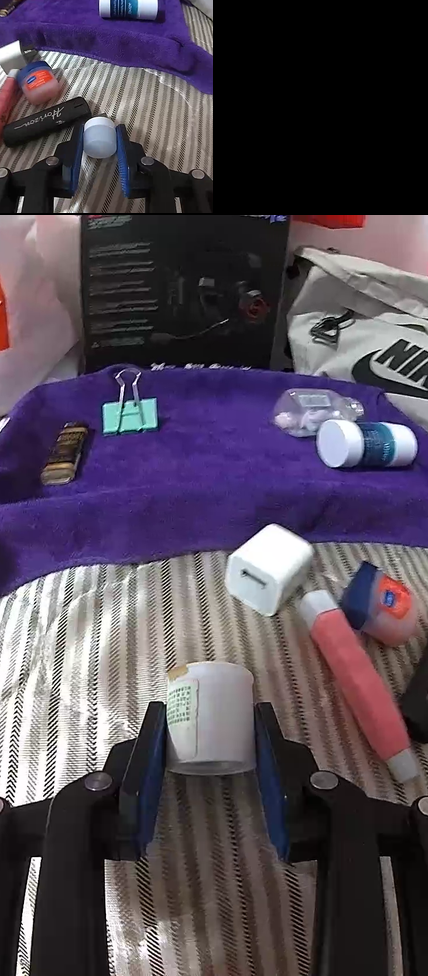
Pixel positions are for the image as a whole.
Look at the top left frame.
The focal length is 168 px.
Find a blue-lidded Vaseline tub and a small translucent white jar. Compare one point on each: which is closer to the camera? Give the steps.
Blue-lidded Vaseline tub: pixel (39, 82), depth ~ 14.0 cm
Small translucent white jar: pixel (99, 138), depth ~ 9.9 cm
Compare the depths: 9.9 < 14.0
Answer: small translucent white jar
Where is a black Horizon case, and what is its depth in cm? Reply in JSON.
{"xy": [47, 122], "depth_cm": 12.5}
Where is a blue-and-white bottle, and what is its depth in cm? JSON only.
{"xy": [128, 5], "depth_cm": 18.7}
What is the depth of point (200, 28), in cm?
20.8
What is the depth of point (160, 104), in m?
0.141
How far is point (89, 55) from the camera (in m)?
0.173
